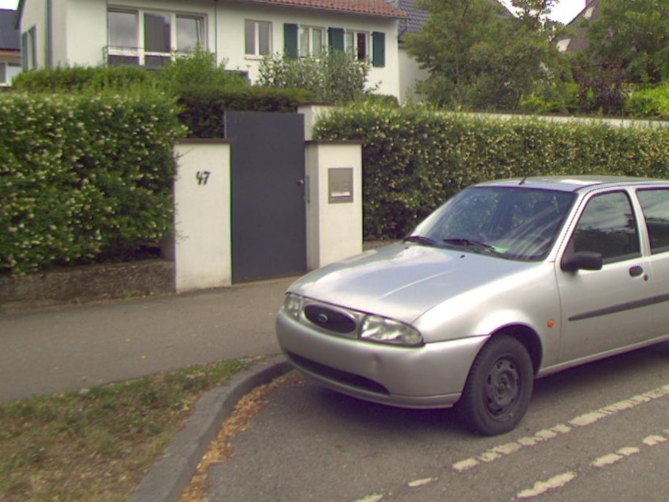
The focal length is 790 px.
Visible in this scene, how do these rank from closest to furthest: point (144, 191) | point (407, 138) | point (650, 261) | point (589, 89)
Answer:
point (650, 261), point (144, 191), point (407, 138), point (589, 89)

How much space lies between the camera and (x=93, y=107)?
23.9ft

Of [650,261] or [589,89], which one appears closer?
[650,261]

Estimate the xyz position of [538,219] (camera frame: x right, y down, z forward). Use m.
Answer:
(1.65, -0.24, 6.28)

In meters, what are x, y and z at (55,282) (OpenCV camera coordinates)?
(-2.45, 0.24, 7.28)

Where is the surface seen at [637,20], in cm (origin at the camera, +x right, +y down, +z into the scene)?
(1576, -1149, 3897)

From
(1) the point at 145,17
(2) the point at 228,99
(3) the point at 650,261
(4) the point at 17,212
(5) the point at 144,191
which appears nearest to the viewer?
(3) the point at 650,261

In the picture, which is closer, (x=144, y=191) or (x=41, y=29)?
(x=144, y=191)

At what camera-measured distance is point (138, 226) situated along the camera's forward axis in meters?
7.65

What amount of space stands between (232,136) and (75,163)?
1.54 meters

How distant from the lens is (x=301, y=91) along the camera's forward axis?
10341 millimetres

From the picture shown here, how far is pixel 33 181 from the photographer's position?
23.2 ft

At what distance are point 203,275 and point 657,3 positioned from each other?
38824 millimetres

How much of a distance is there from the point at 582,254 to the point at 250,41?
2164 centimetres

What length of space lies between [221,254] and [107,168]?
1.45 metres

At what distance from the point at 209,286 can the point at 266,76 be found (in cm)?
481

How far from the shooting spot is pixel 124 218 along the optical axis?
7500 mm

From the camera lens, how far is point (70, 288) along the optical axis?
7.35 m

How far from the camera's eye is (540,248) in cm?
489

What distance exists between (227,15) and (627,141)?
1531 cm

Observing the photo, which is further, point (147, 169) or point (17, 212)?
point (147, 169)

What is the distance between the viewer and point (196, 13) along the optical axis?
24041 mm

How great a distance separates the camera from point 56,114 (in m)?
7.11
